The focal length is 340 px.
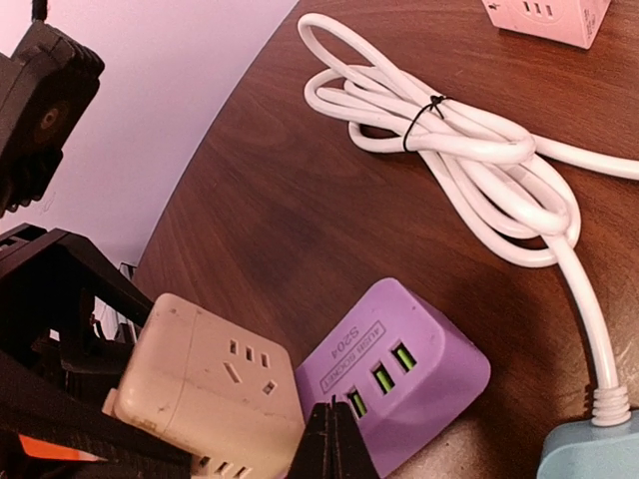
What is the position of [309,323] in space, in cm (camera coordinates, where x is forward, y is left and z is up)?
(18.2, 0.8, -4.7)

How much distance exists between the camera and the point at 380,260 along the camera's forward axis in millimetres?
165

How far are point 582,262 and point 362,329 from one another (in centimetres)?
8.8

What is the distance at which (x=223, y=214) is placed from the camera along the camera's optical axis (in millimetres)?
280

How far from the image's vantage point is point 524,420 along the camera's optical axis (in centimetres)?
9.8

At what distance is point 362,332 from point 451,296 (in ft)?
0.156

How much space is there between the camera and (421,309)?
99 mm

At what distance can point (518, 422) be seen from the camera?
0.099 metres

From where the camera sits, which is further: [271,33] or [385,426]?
[271,33]

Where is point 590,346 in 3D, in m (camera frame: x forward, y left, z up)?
(0.091, -0.096, -0.039)

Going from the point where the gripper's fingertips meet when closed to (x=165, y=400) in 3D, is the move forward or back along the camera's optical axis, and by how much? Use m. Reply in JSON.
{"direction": "back", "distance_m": 0.019}

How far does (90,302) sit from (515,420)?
184 millimetres

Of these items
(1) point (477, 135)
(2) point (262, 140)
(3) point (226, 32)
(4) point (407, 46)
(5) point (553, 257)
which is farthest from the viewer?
(3) point (226, 32)

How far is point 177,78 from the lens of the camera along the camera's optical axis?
34.2 centimetres

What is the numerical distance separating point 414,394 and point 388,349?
0.057 ft

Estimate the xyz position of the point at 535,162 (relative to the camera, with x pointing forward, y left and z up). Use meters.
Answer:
(0.113, -0.083, 0.029)

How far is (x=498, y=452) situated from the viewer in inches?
3.92

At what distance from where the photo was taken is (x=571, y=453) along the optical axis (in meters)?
0.063

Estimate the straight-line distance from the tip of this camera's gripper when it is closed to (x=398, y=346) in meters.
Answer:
0.031

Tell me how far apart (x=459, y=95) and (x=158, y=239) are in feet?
1.157

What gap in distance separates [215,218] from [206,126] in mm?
161

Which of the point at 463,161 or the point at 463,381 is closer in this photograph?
the point at 463,381

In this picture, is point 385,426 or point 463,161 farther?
point 463,161

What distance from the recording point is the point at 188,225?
0.323 m

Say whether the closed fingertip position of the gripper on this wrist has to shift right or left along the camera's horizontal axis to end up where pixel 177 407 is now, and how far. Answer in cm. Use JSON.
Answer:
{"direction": "left", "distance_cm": 4.0}

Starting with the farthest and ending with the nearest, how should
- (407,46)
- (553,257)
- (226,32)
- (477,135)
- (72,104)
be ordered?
(226,32)
(407,46)
(477,135)
(553,257)
(72,104)

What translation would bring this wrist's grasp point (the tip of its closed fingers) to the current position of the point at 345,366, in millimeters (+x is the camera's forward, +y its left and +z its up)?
(17, -6, 11)
